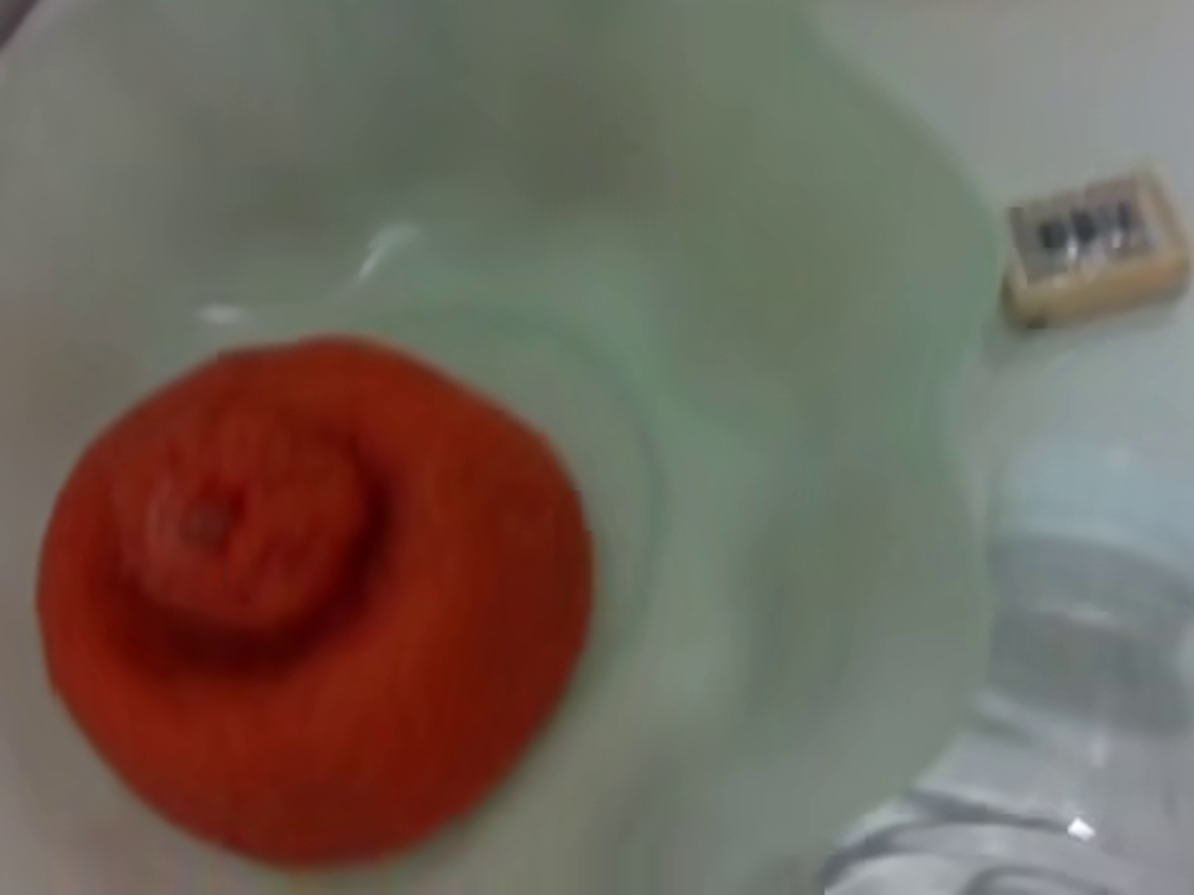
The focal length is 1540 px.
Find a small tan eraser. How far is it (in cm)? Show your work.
Location: (1094, 251)
Opposite edges: (1074, 191), (1108, 313)
Apparent size = √((1108 − 1074)² + (313 − 191)²) = 127 px
Physical size ≈ 2.3 cm
Depth = focal length × physical size ÷ apparent size = 1540 × 2.3 ÷ 127 = 27.9 cm
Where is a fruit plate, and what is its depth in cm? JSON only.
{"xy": [547, 147], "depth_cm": 30.8}
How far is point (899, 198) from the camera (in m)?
0.251
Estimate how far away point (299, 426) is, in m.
0.239
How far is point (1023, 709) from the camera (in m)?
0.237
